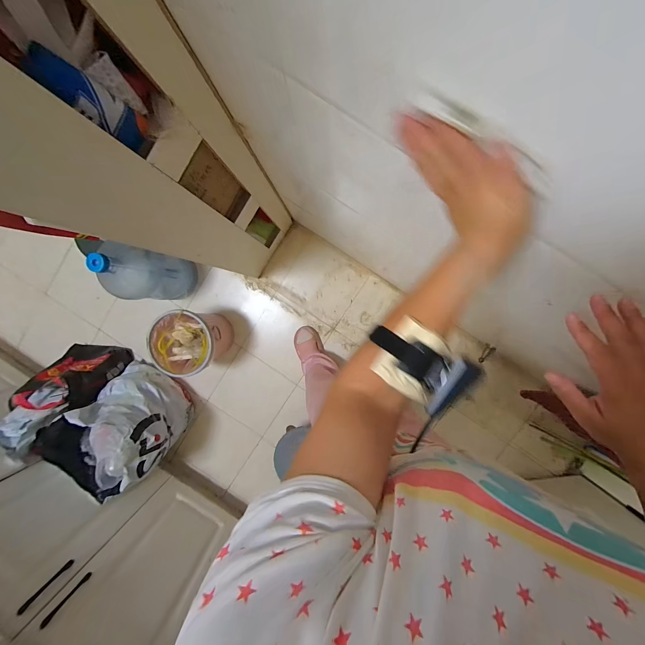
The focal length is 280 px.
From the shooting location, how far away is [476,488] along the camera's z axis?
9.47 inches

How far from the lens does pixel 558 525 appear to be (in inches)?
8.69

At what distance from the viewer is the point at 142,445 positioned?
36.71 inches

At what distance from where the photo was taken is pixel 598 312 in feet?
0.955

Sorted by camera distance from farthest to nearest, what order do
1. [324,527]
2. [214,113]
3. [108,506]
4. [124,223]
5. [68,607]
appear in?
[108,506] > [68,607] > [124,223] > [214,113] > [324,527]

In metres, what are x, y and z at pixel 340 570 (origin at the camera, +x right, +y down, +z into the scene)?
(0.011, 0.151, 0.174)

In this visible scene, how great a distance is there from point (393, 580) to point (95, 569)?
3.549ft

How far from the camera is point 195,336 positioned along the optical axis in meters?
1.059

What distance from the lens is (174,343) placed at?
3.571 ft

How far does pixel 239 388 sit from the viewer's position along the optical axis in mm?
1366

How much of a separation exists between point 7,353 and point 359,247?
1547 millimetres

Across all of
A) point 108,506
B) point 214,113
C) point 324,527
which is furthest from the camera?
point 108,506

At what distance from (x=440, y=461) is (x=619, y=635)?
130 mm

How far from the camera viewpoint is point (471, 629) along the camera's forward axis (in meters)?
0.159

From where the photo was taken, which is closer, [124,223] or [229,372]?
[124,223]

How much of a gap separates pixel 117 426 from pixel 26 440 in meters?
0.314

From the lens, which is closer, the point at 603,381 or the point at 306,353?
the point at 603,381

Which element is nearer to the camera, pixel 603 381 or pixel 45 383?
pixel 603 381

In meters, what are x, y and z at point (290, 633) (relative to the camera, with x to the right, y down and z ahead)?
(-0.016, 0.160, 0.147)

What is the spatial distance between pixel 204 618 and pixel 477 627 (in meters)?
0.155

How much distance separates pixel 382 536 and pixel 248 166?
0.774m

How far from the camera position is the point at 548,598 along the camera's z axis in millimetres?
178

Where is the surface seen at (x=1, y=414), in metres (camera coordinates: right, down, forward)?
(-1.202, 0.345, 1.064)
